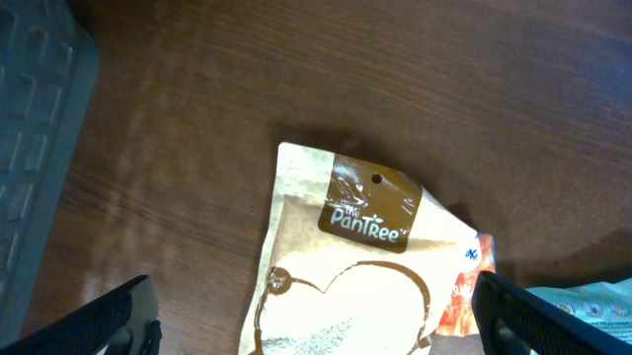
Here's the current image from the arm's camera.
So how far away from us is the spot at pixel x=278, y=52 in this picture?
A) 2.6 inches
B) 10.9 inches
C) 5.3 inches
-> B)
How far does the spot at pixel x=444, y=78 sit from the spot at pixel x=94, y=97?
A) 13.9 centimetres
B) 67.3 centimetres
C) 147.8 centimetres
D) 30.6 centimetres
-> D)
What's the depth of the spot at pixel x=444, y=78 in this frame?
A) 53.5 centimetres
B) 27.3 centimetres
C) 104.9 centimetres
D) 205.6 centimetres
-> B)
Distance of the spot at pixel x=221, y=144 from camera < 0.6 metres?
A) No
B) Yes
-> B)
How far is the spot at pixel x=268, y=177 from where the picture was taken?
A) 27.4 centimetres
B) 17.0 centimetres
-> A)
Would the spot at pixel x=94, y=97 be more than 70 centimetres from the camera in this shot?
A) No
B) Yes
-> A)
